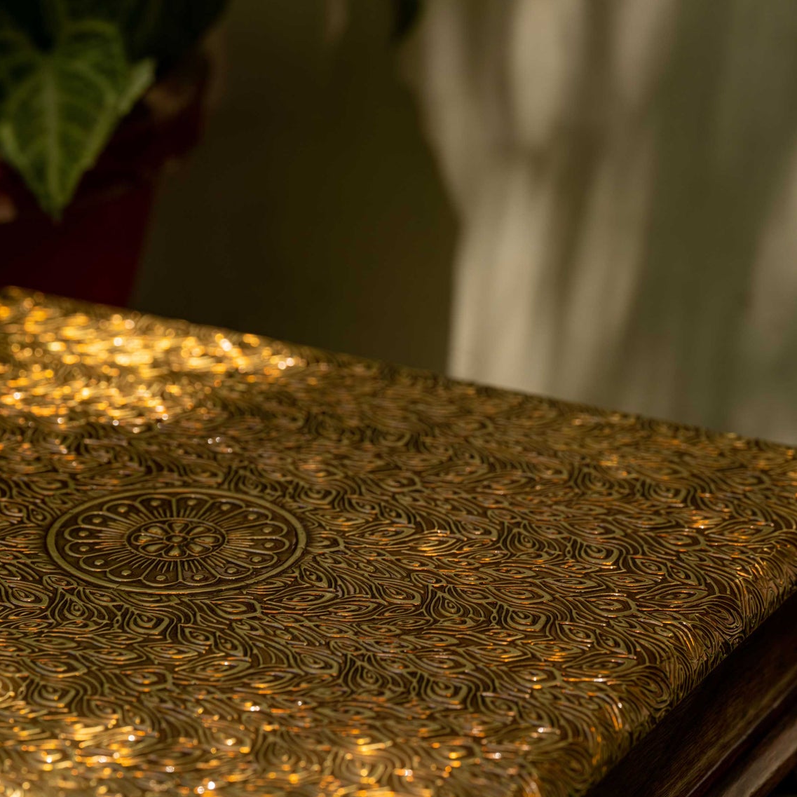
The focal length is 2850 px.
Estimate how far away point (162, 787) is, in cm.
80.7
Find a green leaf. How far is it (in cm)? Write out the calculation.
Location: (53, 99)
Edges: (45, 209), (65, 24)
Span in the image = √((65 - 45)² + (209 - 24)²) = 186 px
Real span ≈ 8.0 cm
Depth = focal length · real span / span in the image = 2850 · 8.0 / 186 = 122.6 cm
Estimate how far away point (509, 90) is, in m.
1.369
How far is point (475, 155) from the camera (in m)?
1.392
